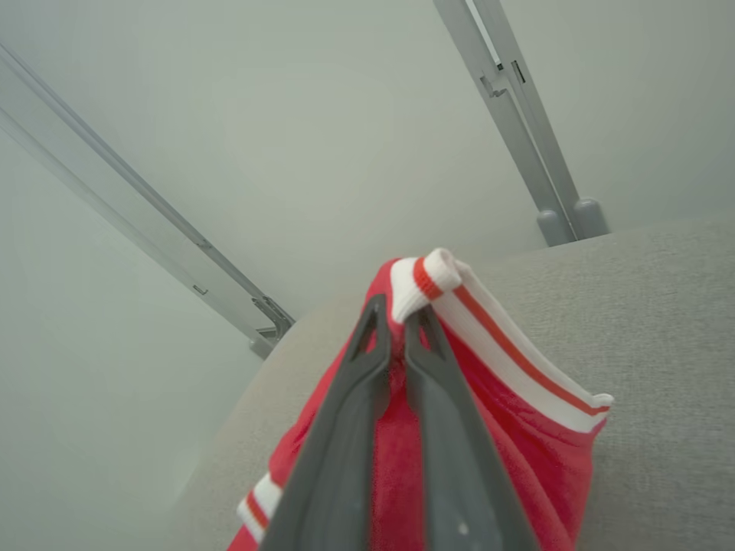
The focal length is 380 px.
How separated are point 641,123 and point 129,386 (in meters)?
1.122

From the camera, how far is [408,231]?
2.823 feet

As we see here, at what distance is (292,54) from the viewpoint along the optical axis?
67.3 centimetres

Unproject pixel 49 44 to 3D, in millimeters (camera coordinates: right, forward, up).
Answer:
(-726, 851, 527)

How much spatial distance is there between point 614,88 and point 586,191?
170 millimetres

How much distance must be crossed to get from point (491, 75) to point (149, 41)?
68.5 centimetres

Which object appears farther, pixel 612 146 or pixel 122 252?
pixel 122 252

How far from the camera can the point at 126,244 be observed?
3.088 ft

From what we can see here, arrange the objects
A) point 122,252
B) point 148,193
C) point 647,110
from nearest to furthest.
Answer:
1. point 647,110
2. point 122,252
3. point 148,193

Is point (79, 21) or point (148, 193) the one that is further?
point (148, 193)

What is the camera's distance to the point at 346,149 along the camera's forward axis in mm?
771

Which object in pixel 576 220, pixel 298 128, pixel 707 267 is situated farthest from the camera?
pixel 298 128

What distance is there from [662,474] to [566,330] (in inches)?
4.95

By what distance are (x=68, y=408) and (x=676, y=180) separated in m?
1.203

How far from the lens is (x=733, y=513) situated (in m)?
0.173

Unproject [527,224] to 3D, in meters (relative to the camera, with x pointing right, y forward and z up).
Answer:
(0.307, 0.718, 0.098)

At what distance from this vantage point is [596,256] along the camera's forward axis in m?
0.359

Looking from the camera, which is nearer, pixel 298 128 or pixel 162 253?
pixel 298 128

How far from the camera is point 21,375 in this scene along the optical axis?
754 mm

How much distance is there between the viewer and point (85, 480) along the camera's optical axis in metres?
0.793

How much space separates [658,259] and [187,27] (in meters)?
0.851

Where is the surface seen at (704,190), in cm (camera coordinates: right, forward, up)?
(50.7, 53.7, 12.7)

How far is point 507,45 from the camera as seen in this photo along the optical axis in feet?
1.729
